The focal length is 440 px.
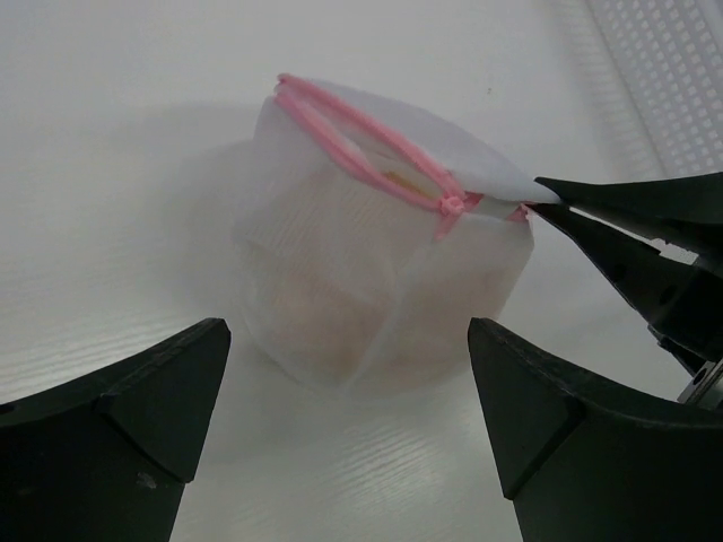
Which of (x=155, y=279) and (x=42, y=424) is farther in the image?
(x=155, y=279)

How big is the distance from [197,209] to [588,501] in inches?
10.25

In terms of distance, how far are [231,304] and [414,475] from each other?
163 millimetres

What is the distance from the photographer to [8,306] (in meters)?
0.233

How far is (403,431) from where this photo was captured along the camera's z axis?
0.961 feet

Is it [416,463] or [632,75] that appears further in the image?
[632,75]

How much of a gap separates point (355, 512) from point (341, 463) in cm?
3.1

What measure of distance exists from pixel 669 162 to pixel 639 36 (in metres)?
0.119

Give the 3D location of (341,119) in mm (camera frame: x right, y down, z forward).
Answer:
(-9, -65, 180)

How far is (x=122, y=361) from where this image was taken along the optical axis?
0.102m

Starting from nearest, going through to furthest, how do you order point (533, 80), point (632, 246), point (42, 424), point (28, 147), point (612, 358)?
point (42, 424) < point (632, 246) < point (28, 147) < point (612, 358) < point (533, 80)

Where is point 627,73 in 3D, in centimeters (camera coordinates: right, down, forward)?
(25.7, -19.9, 42.7)

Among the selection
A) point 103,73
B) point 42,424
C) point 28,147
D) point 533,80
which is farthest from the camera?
point 533,80

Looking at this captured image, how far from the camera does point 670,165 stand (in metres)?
0.419

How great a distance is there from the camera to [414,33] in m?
0.359

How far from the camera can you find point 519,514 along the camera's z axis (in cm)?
10.3

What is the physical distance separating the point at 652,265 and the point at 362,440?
7.79 inches

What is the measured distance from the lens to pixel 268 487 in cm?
25.9

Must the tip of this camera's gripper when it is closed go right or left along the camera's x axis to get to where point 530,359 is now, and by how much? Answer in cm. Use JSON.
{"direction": "right", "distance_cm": 4.4}

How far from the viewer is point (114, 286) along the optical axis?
0.252 metres

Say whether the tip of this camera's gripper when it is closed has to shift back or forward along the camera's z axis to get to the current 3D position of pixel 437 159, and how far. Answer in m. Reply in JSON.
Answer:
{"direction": "forward", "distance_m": 0.022}

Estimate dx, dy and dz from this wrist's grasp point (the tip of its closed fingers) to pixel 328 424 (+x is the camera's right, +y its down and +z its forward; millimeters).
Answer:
(-17, 76, 128)

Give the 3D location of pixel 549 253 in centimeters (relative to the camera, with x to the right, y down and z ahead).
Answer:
(15.2, -2.0, 36.3)

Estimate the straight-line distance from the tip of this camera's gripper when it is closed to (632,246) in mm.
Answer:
109

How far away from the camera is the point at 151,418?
96mm

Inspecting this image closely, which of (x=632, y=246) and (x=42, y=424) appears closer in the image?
(x=42, y=424)

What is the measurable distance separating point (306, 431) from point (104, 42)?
275 mm
